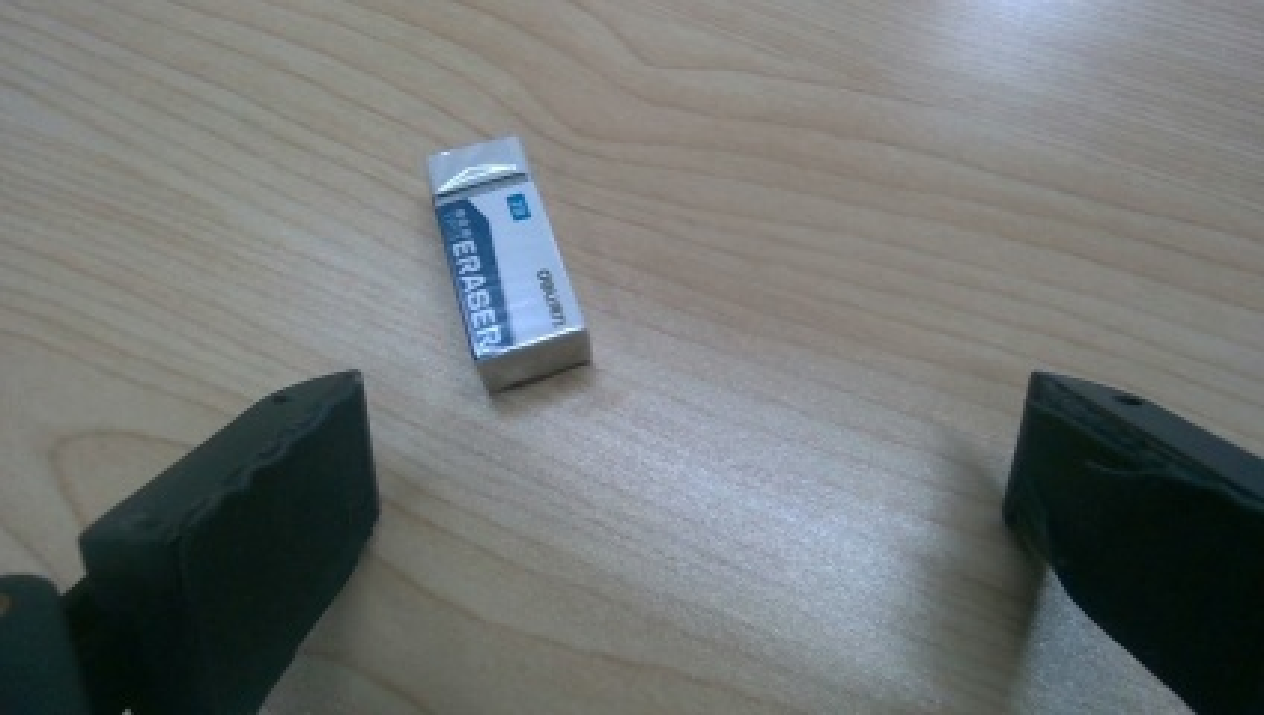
I'm about to grab the eraser. How wide is it? A rough figure will do.
Roughly 17 mm.
